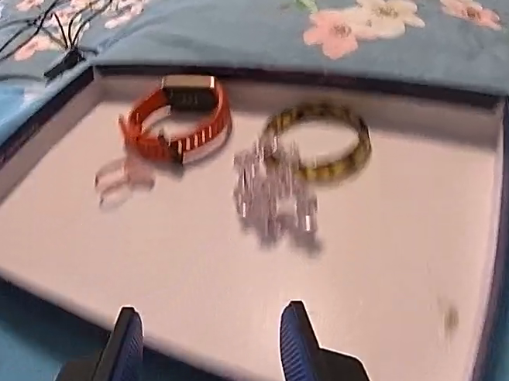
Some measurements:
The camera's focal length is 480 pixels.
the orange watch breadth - 2.6 inches
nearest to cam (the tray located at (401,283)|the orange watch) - the tray
